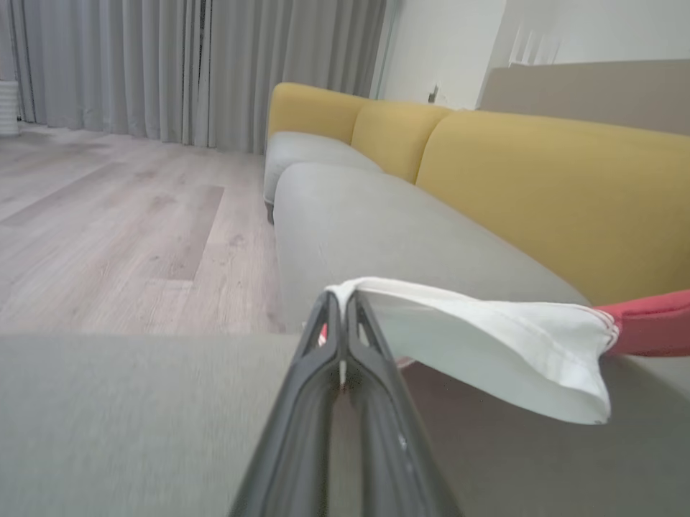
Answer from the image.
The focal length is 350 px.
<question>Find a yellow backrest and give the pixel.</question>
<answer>x=599, y=194</answer>
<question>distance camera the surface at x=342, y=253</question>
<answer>about 0.63 metres</answer>
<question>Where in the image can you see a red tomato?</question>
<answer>red tomato not found</answer>
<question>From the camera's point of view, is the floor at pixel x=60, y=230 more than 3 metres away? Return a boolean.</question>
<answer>false</answer>
